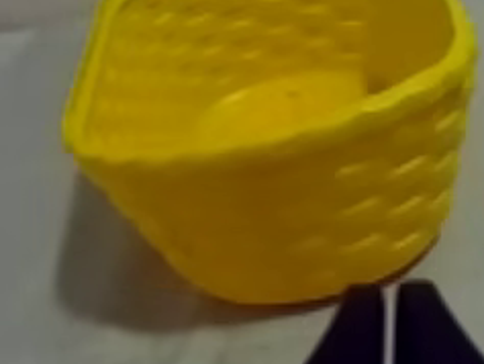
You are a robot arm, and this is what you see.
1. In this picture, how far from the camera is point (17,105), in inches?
24.6in.
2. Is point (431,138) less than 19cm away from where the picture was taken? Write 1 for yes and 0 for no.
0
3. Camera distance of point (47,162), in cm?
55.1cm.
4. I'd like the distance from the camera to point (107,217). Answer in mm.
486mm.
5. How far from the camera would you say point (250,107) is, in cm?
52.9cm.
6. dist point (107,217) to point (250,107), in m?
0.122m.
